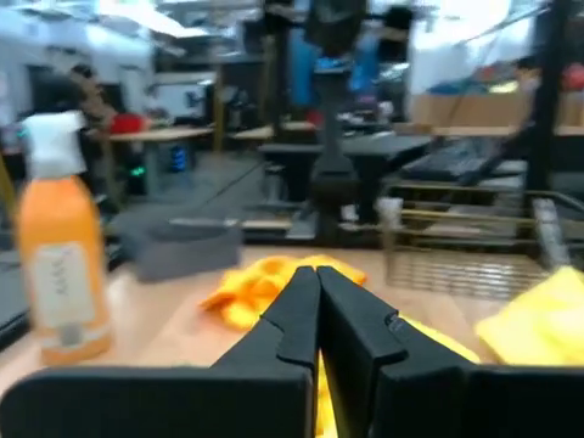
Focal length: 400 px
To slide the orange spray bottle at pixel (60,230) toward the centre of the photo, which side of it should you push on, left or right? left
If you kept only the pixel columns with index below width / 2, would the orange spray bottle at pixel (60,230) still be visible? yes
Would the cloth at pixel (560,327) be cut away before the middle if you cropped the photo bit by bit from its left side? no
